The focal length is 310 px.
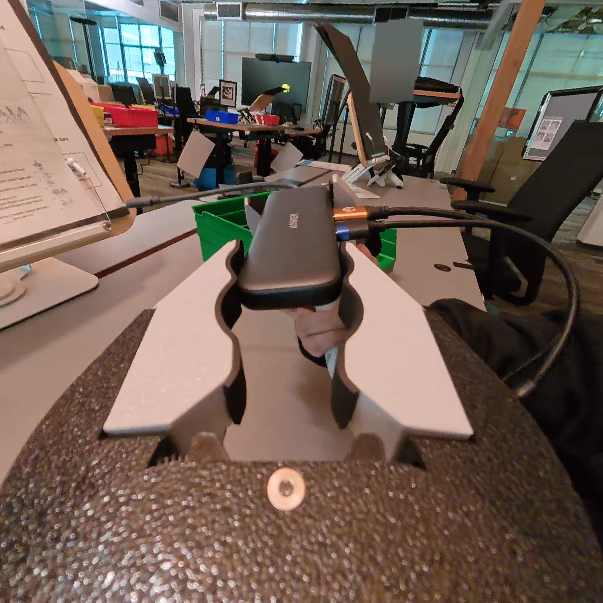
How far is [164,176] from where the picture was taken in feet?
13.04

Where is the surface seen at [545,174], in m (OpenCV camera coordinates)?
(0.973, -0.517, 1.250)

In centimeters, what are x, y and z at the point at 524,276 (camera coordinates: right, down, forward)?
(83.4, -10.1, 119.9)

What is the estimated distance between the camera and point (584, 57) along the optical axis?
478.8 centimetres

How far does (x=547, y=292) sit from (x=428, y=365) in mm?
2918

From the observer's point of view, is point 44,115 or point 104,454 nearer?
point 104,454

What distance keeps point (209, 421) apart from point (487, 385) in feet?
0.21

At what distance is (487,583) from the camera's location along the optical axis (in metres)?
0.04

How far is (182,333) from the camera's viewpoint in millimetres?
85

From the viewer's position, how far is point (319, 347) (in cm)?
24.9

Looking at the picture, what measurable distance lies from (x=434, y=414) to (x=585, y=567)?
27 millimetres

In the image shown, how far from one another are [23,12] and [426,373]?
1.930ft

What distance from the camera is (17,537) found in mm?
49

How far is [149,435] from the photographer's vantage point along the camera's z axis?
63 mm

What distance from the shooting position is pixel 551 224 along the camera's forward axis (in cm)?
105.5

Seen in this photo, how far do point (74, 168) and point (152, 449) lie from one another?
455 mm

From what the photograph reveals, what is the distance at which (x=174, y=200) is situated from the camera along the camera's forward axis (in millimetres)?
548

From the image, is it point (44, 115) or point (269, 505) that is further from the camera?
point (44, 115)

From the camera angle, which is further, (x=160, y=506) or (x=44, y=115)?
(x=44, y=115)

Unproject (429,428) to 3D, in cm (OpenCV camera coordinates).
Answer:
(2.6, 2.5, 6.6)

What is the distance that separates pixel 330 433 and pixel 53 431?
270 mm
